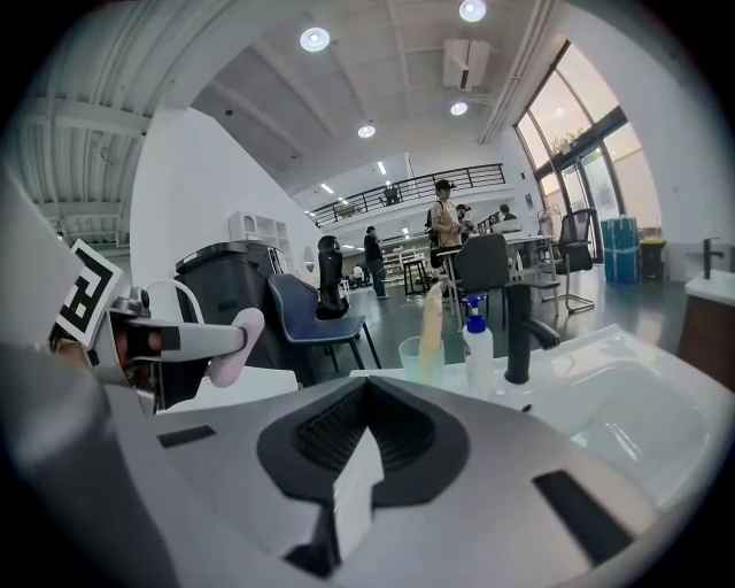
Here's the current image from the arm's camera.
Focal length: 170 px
Determine the additional camera distance of pixel (358, 146) over the soap seen at (249, 325). [metres]
4.31
Between pixel (295, 145) and pixel (417, 307), what's closest to the camera?
pixel (417, 307)
Distance between the soap seen at (249, 325) and pixel (417, 307) please
[metres]
2.58
So how far is pixel (358, 146) from pixel (364, 175), in metres?
0.96
Please tell me the depth of pixel (410, 196) as seen from the camera. [metres]
5.07
Between pixel (434, 372) and pixel (347, 145), what's closest to the camera?
pixel (434, 372)
Depth of pixel (364, 175) from the viewer, in metres?
5.20
